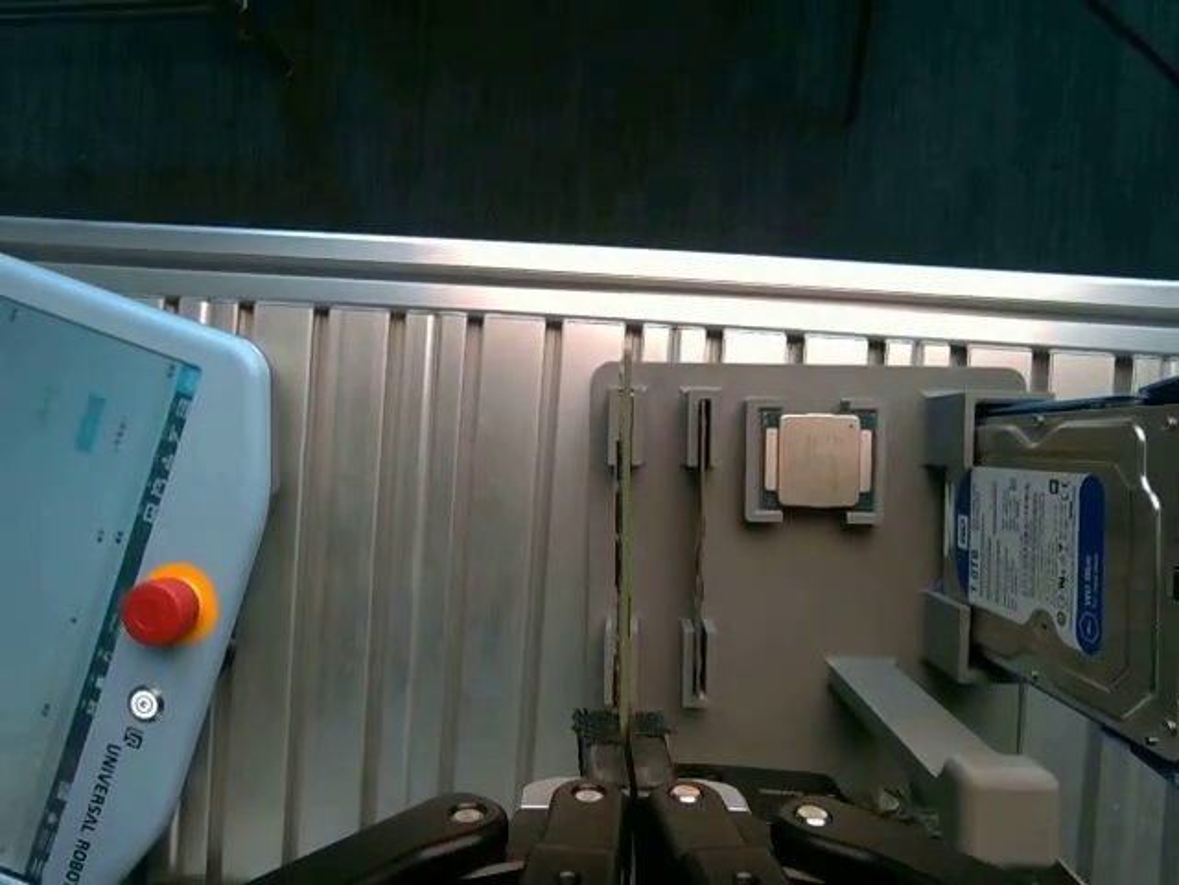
How wide does the hand have to open to take the square silver processor located at column 820, row 469? Reply in plain English.
=> The square silver processor located at column 820, row 469: about 3.8 centimeters.
Tell me the distance from the camera to the hard drive. Tell me briefly.
=> About 25.1 centimeters.
